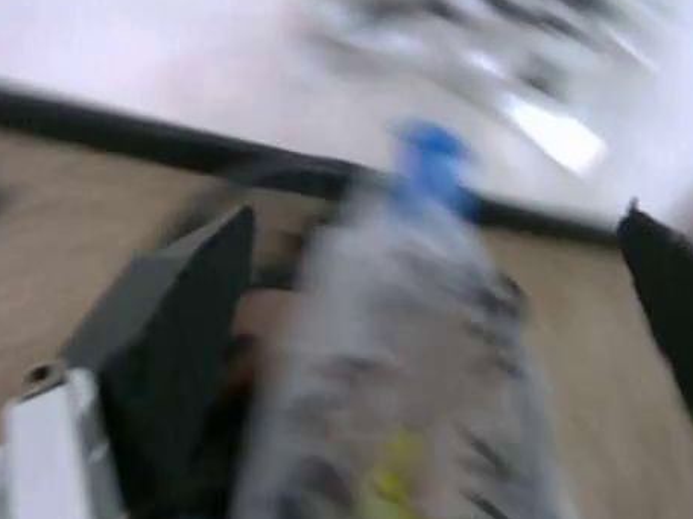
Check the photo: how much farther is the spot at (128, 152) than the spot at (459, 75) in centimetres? Roughly 8.5 centimetres farther from the camera.
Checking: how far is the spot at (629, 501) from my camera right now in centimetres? I'd estimate 60.6 centimetres.
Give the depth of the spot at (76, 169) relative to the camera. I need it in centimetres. Close to 52.4 centimetres.
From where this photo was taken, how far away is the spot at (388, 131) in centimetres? It's roughly 54.2 centimetres from the lens.
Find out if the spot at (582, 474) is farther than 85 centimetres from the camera No
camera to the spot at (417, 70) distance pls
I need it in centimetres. The camera is 46.7 centimetres from the spot at (417, 70).
